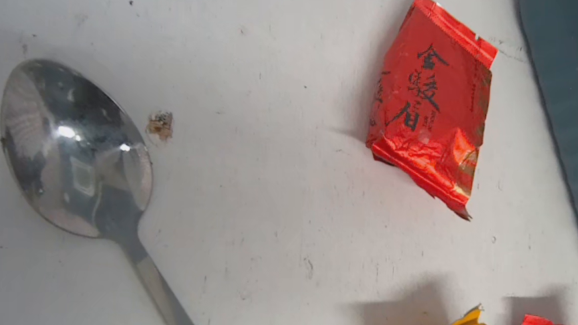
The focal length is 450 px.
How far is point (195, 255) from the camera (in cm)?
16.4
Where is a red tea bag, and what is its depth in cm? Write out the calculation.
Pixel: (430, 106)
Edges: (417, 183), (446, 12)
Apparent size = sqrt((446 - 417)**2 + (183 - 12)**2) = 173 px
Real size ~ 8.6 cm
Distance = focal length * real size / apparent size = 450 * 8.6 / 173 = 22.4 cm
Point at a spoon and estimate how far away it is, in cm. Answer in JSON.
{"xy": [76, 148], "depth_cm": 13.1}
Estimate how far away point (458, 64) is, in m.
0.221
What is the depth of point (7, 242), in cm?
13.5
